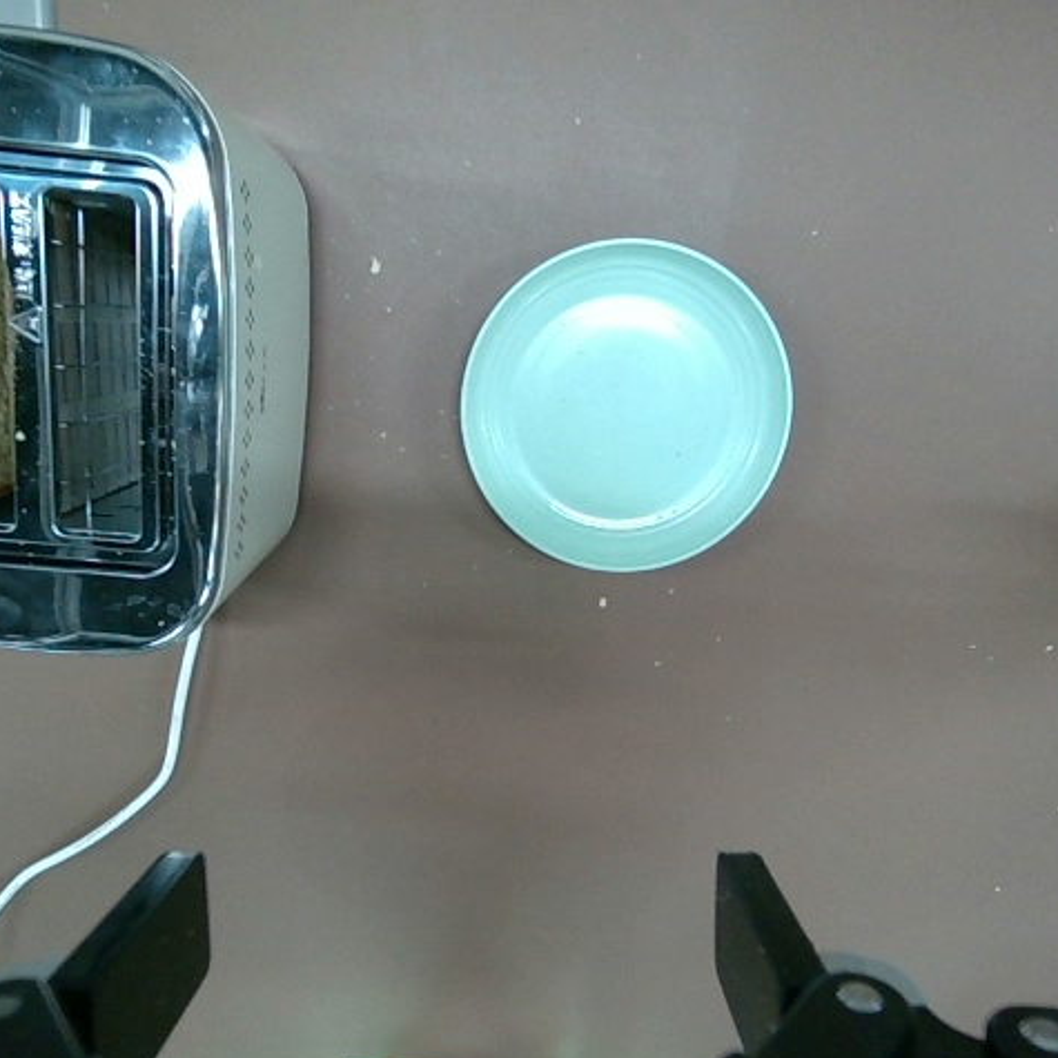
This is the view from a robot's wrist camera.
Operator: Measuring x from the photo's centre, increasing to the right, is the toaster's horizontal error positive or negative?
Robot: negative
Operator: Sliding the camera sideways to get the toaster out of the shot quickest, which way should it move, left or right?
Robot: right
